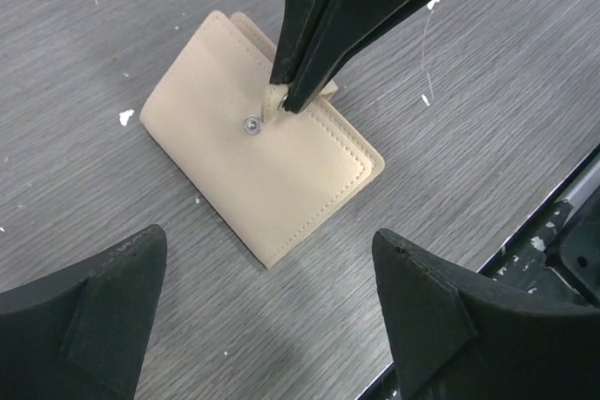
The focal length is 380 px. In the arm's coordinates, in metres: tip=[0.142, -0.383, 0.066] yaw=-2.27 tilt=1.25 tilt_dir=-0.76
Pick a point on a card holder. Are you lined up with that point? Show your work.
Card holder: at (279, 177)
Going straight down, the gripper lands at: (256, 258)
Error right in the image ≈ 0.007 m
Error up in the image ≈ 0.031 m
Image right, in the arm's axes = (cos(yaw), sin(yaw)) = (cos(-2.27), sin(-2.27)) = (-0.644, -0.765)
Image up, in the arm's axes = (-sin(yaw), cos(yaw)) = (0.765, -0.644)
Move = error right · image right + error up · image up = 0.007 · (-0.644, -0.765) + 0.031 · (0.765, -0.644) = (0.019, -0.025) m
New position = tip + move = (0.142, -0.383) + (0.019, -0.025) = (0.161, -0.408) m
Length of the move = √(0.019² + (-0.025)²) = 0.031 m
Lined up (within 0.02 m)? 0.031 ≥ 0.02, so no
